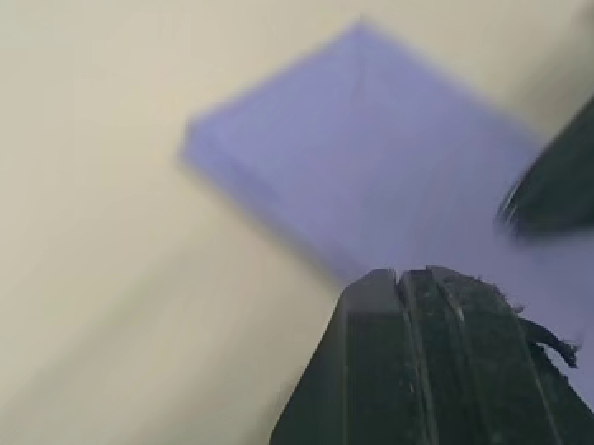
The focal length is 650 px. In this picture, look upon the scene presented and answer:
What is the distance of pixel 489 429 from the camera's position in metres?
0.058

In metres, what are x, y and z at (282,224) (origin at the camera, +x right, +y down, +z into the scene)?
(-0.003, 0.001, 0.144)

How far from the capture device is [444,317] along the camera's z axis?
0.071m

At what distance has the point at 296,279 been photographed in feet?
0.447

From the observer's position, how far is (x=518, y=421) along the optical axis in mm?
59

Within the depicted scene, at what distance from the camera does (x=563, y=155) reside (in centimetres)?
13.8

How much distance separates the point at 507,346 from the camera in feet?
0.220

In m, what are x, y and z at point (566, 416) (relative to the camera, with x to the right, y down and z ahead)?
(0.027, 0.019, 0.062)

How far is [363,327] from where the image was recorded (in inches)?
2.79

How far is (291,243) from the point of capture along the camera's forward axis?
0.464 feet

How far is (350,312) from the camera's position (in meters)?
0.074

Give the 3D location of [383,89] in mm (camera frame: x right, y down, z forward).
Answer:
(23, -34, 168)
